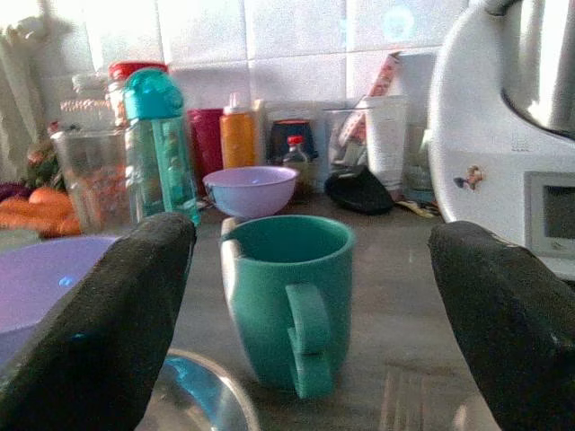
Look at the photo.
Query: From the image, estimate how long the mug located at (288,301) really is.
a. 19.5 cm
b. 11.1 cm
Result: b
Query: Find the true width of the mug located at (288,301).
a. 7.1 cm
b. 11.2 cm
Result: a
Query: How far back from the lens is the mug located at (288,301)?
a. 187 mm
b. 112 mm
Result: a
